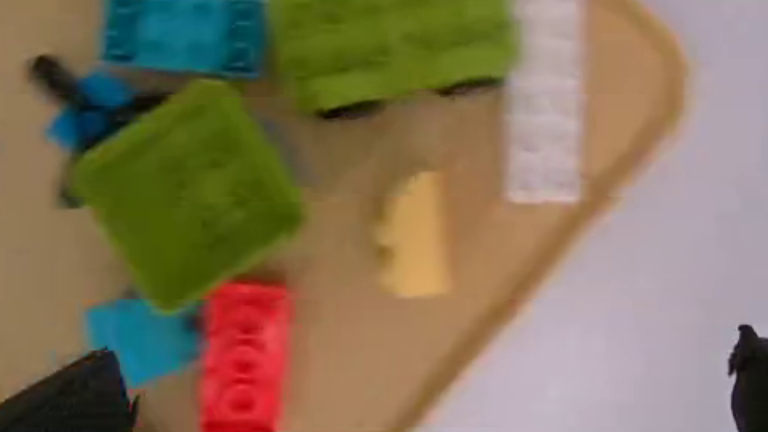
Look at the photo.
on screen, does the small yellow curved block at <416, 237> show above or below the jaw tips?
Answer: Above.
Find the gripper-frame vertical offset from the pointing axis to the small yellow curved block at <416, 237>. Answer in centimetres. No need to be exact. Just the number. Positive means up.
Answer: -6
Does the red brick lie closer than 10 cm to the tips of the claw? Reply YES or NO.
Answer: NO.
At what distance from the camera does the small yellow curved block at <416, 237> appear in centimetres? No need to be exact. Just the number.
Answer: 24
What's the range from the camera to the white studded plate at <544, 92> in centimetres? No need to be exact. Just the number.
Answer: 27
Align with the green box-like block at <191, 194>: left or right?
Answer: left
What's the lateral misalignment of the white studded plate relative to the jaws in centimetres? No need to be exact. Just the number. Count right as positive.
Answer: 5
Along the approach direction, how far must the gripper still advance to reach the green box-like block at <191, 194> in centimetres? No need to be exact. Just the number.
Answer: 14
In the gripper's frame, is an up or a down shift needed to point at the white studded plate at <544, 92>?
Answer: down
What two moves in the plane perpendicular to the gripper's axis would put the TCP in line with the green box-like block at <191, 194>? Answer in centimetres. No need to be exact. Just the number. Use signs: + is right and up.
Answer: [-9, -5]
